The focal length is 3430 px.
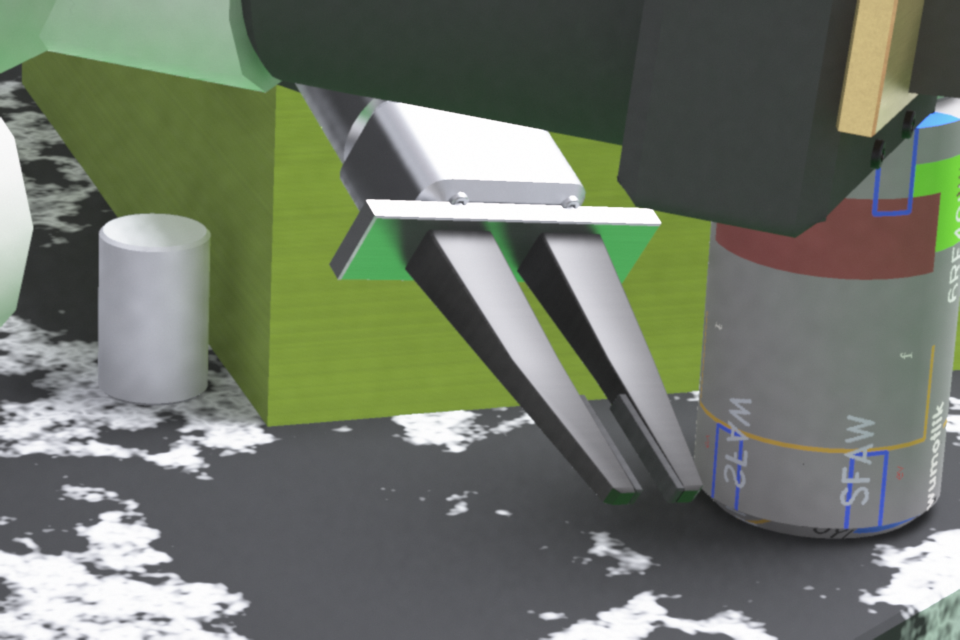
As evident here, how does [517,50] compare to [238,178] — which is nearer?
[517,50]

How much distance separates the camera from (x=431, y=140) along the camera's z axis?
817 mm

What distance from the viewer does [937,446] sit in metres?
1.060

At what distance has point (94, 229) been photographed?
129.7 centimetres

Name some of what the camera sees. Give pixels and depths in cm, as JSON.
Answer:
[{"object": "cylinder", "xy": [153, 309], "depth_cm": 111.9}]

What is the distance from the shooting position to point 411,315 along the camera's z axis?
3.683ft

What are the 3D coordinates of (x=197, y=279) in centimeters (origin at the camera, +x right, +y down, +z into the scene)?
(-9.2, -1.3, 112.4)

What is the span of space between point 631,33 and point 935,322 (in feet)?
1.630

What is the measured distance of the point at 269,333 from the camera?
1109mm

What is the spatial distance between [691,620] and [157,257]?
0.230 meters

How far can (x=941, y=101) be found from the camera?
3.334ft

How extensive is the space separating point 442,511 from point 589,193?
13.0 cm

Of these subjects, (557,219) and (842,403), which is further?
(842,403)

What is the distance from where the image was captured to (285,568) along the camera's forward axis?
1016 millimetres

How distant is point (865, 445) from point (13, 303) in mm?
381

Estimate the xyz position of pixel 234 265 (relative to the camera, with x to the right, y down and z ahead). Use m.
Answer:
(-0.082, -0.018, 1.146)

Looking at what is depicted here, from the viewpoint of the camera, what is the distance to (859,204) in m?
1.011

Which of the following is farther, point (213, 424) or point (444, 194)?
point (213, 424)
